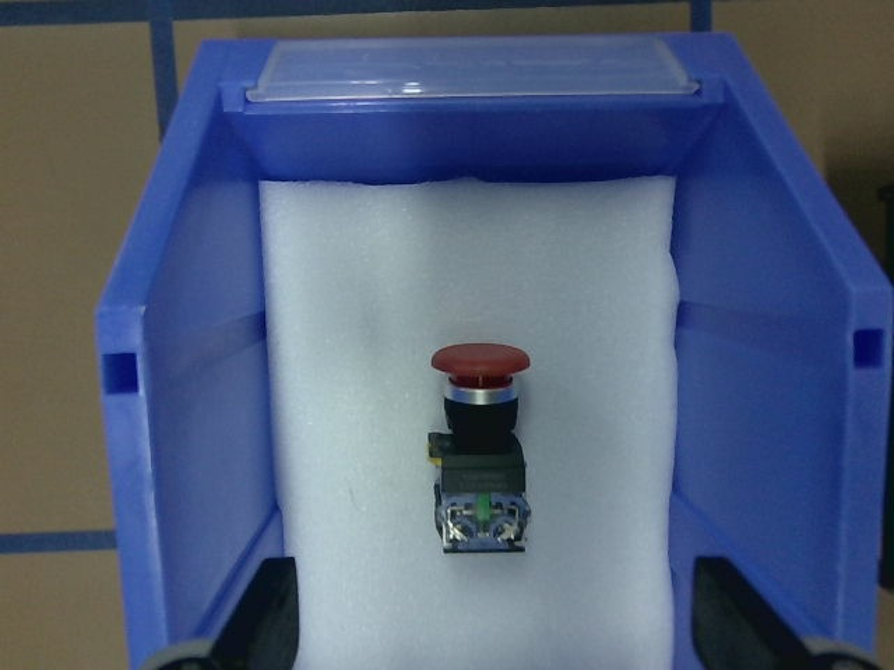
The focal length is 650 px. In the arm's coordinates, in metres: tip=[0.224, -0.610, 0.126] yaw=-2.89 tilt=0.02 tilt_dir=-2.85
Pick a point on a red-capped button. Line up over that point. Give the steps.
Red-capped button: pixel (477, 366)
Spot straight below the gripper: (478, 465)
Error right in the image ~ 0.000 m
Error up in the image ~ 0.038 m
Image right, in the arm's axes = (cos(yaw), sin(yaw)) = (cos(-2.89), sin(-2.89)) = (-0.969, -0.249)
Image up, in the arm's axes = (-sin(yaw), cos(yaw)) = (0.249, -0.969)
Move = error right * image right + error up * image up = 0.000 * (-0.969, -0.249) + 0.038 * (0.249, -0.969) = (0.009, -0.037) m
Goal = tip + move = (0.224, -0.610) + (0.009, -0.037) = (0.233, -0.647) m
Length of the move = sqrt(0.009**2 + (-0.037)**2) = 0.038 m
Already lined up (within 0.02 m)? 0.038 >= 0.02, so no
